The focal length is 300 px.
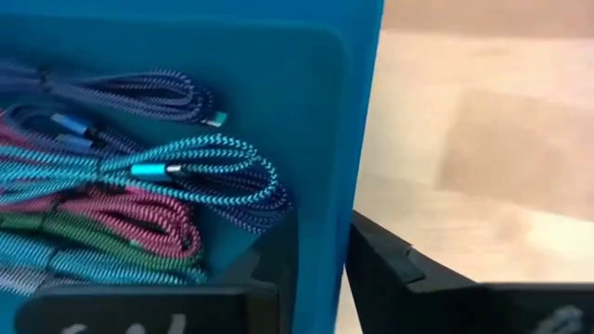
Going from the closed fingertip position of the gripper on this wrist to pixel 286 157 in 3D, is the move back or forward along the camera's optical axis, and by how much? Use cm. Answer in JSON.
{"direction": "forward", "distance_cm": 2.7}

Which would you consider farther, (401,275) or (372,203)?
(372,203)

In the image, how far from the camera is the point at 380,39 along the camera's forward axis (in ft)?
0.444

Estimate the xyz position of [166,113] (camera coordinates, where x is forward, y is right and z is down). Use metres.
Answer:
(0.135, -0.057, -0.025)

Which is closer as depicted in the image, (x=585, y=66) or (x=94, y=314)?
(x=94, y=314)

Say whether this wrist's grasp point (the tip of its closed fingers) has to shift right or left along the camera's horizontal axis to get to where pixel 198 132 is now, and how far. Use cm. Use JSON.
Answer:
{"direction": "left", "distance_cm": 5.5}

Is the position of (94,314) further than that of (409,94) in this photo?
No

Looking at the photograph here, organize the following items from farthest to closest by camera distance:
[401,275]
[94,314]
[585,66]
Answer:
[585,66] > [401,275] > [94,314]

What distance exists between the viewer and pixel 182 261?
138 millimetres

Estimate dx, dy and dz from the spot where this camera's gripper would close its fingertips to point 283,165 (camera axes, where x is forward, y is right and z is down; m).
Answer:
(0.028, -0.015, -0.020)

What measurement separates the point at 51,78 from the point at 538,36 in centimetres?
21.8

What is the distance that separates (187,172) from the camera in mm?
132

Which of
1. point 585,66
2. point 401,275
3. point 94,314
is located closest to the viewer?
point 94,314

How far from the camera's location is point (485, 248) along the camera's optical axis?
0.140 metres

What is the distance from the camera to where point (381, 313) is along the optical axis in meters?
0.072

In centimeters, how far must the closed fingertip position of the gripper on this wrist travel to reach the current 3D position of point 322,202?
2.7

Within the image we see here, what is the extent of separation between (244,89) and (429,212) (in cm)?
10.4

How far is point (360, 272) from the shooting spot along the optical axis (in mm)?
86

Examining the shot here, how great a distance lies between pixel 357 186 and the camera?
0.482ft

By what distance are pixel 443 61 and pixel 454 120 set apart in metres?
0.026

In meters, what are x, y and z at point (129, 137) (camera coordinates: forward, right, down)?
(0.143, -0.079, -0.015)

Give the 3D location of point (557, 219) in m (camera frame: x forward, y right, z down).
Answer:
(0.133, 0.117, 0.023)

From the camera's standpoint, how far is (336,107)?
0.432 feet

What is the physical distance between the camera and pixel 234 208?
0.135m

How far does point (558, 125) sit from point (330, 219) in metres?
0.105

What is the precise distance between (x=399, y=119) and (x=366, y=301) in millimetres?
87

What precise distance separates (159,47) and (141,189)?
0.214 feet
